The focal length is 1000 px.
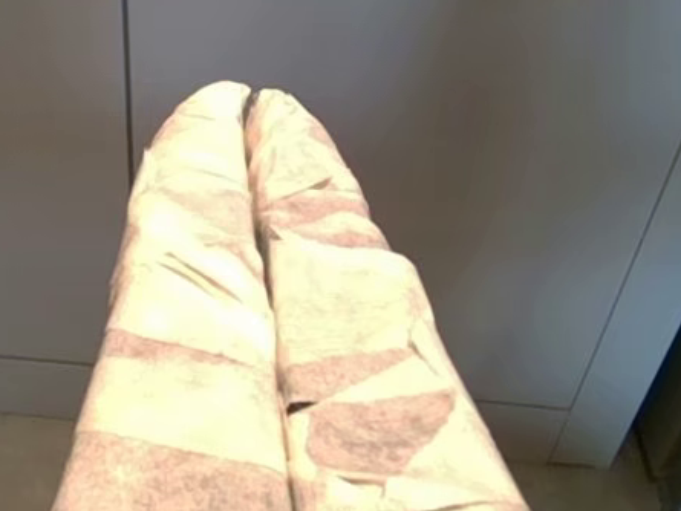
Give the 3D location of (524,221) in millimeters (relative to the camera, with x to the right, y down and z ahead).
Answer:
(159, -34, 951)

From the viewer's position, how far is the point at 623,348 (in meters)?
1.076

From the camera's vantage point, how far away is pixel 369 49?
2.677 ft

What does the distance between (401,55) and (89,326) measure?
44.4cm

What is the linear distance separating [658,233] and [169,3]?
48.6cm

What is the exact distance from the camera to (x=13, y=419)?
3.802 ft

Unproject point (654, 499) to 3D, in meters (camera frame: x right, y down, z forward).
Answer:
(0.330, 0.260, 1.195)

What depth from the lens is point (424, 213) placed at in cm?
94.3

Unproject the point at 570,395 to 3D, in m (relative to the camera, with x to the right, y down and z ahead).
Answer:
(0.232, 0.142, 1.131)

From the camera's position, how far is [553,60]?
32.64 inches

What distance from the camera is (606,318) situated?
3.437 feet

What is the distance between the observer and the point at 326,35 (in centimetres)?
80.7

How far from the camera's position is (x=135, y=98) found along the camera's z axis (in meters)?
0.844

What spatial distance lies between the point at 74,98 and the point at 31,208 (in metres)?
0.146

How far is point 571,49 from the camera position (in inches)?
32.39

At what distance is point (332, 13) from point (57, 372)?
55.0cm
